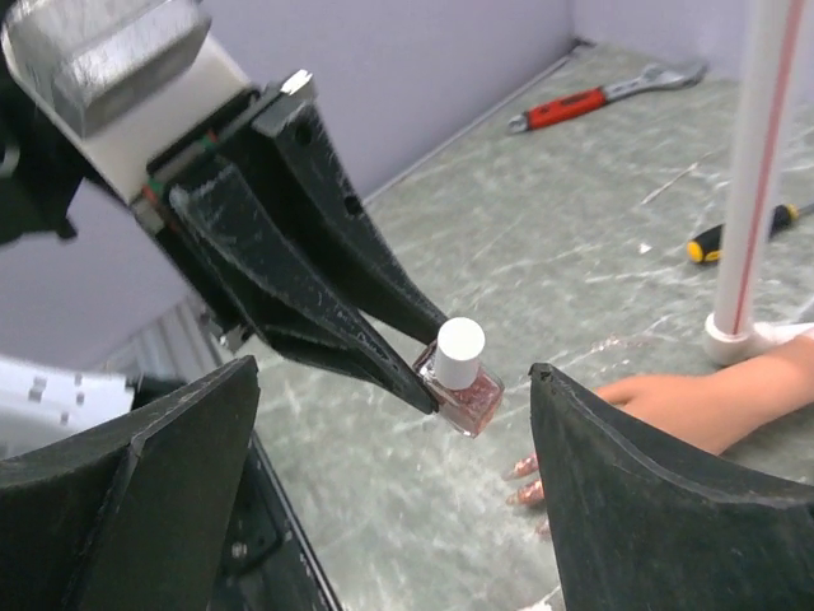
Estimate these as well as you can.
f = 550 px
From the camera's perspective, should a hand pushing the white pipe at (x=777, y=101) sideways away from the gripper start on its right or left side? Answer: Left.
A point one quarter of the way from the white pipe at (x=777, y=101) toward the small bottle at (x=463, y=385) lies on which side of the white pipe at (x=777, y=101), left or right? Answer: Left.
